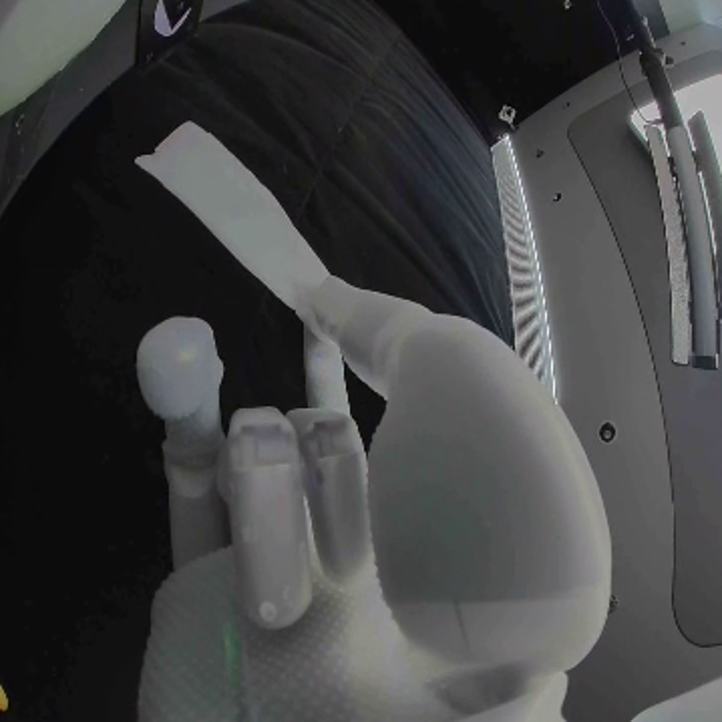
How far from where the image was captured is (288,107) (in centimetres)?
76.8

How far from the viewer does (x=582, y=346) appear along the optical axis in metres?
1.11

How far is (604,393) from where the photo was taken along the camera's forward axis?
946 mm

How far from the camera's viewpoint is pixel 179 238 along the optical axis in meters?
0.49

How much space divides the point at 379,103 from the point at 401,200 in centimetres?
51.1

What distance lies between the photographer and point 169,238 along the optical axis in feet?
1.57

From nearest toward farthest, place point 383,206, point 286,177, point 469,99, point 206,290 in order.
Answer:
point 206,290
point 286,177
point 383,206
point 469,99

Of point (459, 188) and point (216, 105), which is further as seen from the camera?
point (459, 188)

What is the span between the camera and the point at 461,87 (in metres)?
1.97

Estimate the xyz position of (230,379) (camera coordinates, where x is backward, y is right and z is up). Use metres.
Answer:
(-0.518, -0.267, -0.027)

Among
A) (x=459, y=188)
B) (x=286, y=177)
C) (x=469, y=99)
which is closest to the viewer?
(x=286, y=177)

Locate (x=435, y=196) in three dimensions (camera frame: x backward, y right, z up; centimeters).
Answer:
(-124.8, 36.7, 67.0)

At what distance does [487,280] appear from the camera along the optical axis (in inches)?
56.17

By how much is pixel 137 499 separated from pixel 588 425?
5.173ft

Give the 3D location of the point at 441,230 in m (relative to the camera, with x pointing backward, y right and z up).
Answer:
(-1.204, 0.377, 0.502)

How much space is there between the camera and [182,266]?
488mm

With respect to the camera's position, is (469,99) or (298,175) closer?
(298,175)

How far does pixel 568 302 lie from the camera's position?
1.24m

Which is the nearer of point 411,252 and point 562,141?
point 411,252

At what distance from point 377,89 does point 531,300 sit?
4.306 feet

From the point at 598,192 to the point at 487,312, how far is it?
1.05 metres

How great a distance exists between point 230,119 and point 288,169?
0.710 feet

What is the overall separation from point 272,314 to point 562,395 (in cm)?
133.9
